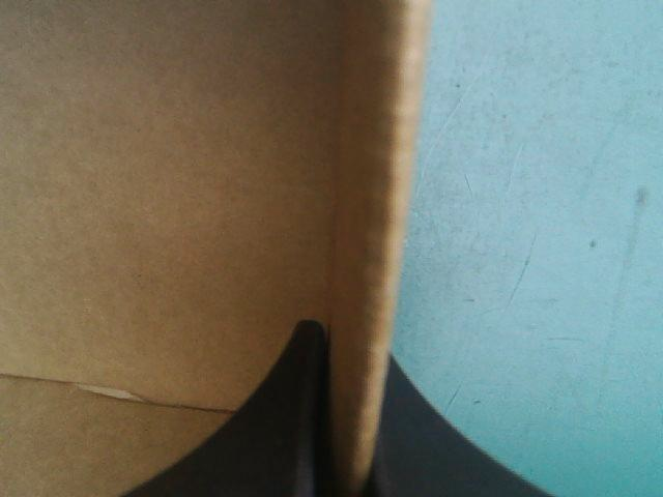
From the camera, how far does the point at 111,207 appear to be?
18.6 centimetres

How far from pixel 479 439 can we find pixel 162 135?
0.754 ft

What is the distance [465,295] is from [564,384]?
0.07 meters

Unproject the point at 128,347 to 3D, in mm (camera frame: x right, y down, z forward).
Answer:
(-78, 48, 200)

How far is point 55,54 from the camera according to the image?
0.17 metres

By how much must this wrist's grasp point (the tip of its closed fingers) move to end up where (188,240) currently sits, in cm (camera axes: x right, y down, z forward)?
(-5.3, -2.6, 6.5)

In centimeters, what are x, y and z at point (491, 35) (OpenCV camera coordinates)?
(9.0, -10.6, 28.8)

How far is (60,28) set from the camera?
168mm

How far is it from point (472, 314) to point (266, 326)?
137 mm

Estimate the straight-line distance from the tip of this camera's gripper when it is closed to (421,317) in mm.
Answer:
170

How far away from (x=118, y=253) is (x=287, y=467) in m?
0.15

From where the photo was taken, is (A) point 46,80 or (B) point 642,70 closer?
(A) point 46,80

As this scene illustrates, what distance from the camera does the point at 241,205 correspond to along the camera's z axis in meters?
0.18

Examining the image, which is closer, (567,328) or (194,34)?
(194,34)

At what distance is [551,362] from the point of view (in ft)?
0.93

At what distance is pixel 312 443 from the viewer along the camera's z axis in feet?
0.25

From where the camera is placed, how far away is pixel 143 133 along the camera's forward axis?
0.18m

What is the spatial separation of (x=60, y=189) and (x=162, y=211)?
0.120ft

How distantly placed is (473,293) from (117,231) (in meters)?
0.19

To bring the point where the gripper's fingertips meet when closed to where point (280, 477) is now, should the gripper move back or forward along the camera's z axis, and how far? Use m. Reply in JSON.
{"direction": "back", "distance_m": 0.060}

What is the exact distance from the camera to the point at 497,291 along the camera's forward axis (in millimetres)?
284

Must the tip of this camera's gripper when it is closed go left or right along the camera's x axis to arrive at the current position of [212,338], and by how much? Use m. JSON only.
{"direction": "left", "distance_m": 0.046}

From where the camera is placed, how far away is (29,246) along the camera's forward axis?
7.54 inches

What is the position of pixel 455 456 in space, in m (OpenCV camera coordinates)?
(0.017, 0.031, 0.069)

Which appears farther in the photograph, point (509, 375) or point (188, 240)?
point (509, 375)
